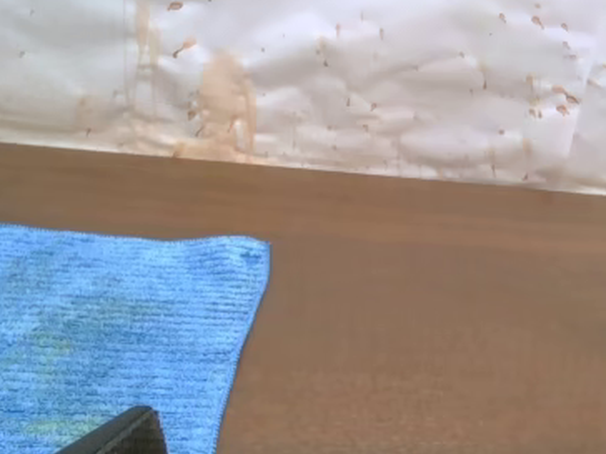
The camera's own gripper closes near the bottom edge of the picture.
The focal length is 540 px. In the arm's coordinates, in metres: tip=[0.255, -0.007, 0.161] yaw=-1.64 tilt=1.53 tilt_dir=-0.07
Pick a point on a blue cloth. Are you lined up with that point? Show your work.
Blue cloth: at (35, 328)
Where the gripper would land if lowered vertically: below the image
Offset right in the image ≈ -0.210 m
Offset up in the image ≈ 0.188 m
Image right, in the arm's axes = (cos(yaw), sin(yaw)) = (cos(-1.64), sin(-1.64)) = (-0.069, -0.998)
Image up, in the arm's axes = (-sin(yaw), cos(yaw)) = (0.998, -0.069)
Move = offset right × image right + offset up × image up = -0.210 × (-0.069, -0.998) + 0.188 × (0.998, -0.069) = (0.202, 0.197) m
New position = tip + move = (0.255, -0.007) + (0.202, 0.197) = (0.457, 0.190) m
Length of the move = √(0.202² + 0.197²) = 0.282 m
Lined up (within 0.02 m)? 0.282 ≥ 0.02, so no
